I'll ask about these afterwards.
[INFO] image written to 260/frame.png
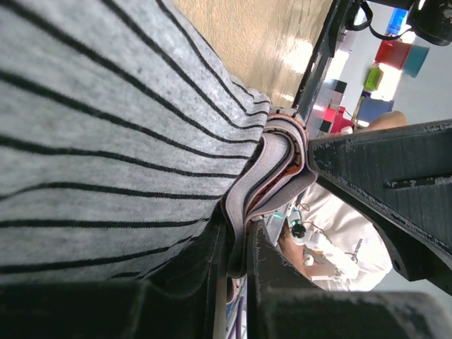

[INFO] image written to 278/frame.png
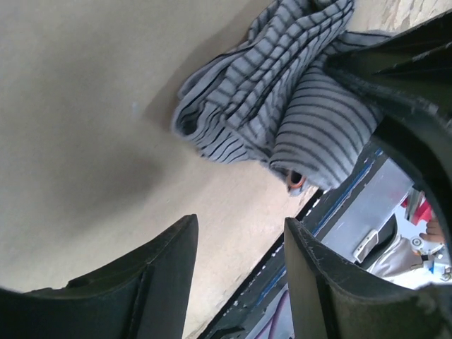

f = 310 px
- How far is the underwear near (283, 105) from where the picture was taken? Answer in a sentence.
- The underwear near (283, 105) sits 15.4 cm from the camera.
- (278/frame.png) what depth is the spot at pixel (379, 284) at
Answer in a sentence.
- The photo places the spot at pixel (379, 284) at a depth of 6.6 cm.
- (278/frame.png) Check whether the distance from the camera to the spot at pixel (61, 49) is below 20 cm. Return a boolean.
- true
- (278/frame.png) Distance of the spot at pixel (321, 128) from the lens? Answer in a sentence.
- The depth of the spot at pixel (321, 128) is 14.3 cm.
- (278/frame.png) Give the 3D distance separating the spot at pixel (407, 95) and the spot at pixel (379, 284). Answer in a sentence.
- The spot at pixel (407, 95) and the spot at pixel (379, 284) are 8.7 cm apart.
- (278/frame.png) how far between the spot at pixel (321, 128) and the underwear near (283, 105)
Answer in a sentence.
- The vector from the spot at pixel (321, 128) to the underwear near (283, 105) has a length of 2.3 cm.
